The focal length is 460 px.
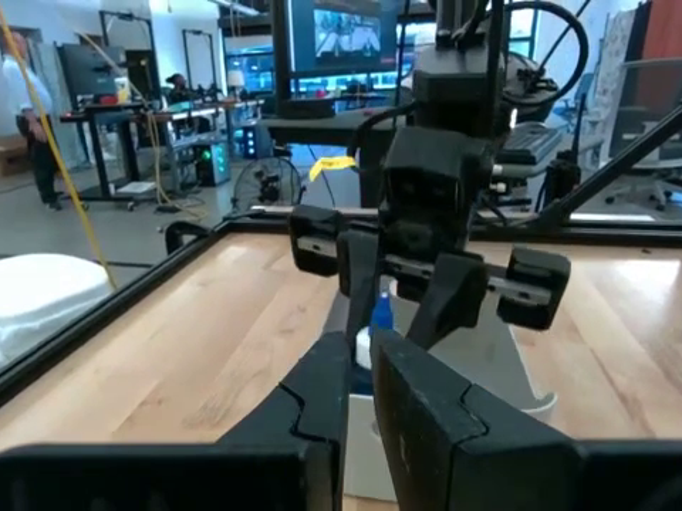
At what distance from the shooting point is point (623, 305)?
0.518 metres

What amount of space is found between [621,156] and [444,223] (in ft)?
1.667

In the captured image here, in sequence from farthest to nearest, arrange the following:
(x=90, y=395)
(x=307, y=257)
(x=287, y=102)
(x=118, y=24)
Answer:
1. (x=118, y=24)
2. (x=287, y=102)
3. (x=90, y=395)
4. (x=307, y=257)

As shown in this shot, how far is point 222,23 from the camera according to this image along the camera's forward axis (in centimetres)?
444.1

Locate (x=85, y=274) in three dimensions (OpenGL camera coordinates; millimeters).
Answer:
(-713, -54, -1238)

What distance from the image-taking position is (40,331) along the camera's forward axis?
1078 millimetres

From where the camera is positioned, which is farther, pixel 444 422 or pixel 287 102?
pixel 287 102

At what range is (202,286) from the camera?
23.46 inches

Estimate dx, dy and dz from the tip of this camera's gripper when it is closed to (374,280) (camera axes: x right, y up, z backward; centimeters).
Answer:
(1.6, 0.5, -17.1)

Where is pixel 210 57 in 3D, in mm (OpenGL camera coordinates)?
(-1341, 2032, -4659)

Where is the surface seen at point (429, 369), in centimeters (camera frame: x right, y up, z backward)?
(1.5, -2.0, -8.2)

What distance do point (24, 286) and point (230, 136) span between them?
3.730 meters

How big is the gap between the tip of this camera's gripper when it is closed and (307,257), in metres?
0.235

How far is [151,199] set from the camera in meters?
4.374

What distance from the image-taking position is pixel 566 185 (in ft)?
2.653

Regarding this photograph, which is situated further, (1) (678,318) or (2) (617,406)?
(1) (678,318)

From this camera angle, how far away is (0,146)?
5.157 metres

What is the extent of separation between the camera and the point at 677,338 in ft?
1.488

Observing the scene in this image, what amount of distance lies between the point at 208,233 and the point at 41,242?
3.334 meters

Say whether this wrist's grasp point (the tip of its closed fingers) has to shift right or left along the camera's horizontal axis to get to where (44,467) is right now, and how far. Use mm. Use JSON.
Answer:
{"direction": "left", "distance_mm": 27}

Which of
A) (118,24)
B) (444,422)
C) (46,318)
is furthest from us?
(118,24)

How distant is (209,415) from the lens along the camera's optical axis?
1.174 ft

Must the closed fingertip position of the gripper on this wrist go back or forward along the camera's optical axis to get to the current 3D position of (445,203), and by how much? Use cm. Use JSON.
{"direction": "forward", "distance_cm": 18.2}

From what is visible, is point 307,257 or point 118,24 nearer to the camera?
point 307,257

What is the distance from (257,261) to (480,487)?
0.631 metres

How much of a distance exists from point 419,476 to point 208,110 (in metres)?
4.745

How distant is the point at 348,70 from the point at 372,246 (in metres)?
1.218
